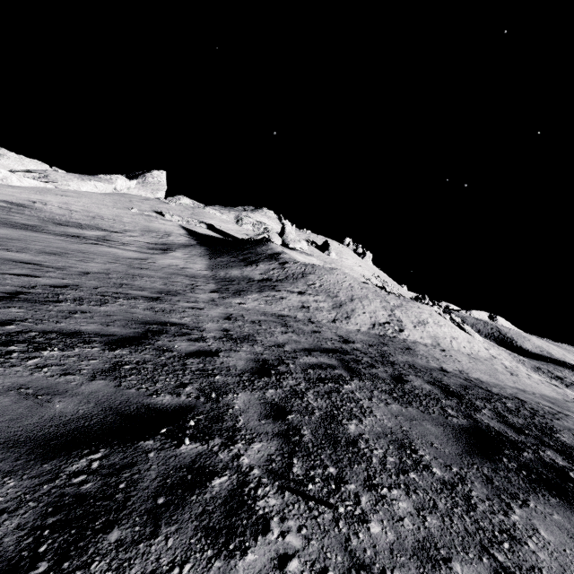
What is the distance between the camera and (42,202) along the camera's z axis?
24422 millimetres

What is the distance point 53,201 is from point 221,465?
32626mm

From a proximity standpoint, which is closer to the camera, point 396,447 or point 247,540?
point 247,540

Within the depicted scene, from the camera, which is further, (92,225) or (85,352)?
(92,225)

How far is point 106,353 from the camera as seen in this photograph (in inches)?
146

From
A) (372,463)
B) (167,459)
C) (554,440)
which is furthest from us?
(554,440)

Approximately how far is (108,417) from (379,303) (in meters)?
17.5

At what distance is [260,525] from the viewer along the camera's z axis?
5.39 feet

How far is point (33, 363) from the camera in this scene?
9.73ft

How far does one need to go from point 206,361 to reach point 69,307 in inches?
132

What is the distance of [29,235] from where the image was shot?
13289 millimetres

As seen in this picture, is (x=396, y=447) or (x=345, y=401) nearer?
(x=396, y=447)

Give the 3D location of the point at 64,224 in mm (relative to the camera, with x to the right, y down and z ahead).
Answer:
(-15580, -4357, 20062)

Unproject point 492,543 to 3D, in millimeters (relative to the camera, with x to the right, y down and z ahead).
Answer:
(1384, 1722, 1930)

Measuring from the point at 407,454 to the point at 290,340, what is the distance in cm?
500

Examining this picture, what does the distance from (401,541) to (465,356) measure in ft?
48.6

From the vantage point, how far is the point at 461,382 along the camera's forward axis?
7492 millimetres

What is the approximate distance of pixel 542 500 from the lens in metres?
2.61

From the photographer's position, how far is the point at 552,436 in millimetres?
4656

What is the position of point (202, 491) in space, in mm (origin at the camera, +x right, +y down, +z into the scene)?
(-528, 1277, 1788)

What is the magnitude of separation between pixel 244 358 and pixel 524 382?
1369 centimetres

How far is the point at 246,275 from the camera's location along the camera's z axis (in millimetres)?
17375

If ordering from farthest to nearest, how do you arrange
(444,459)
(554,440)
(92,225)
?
(92,225) > (554,440) > (444,459)
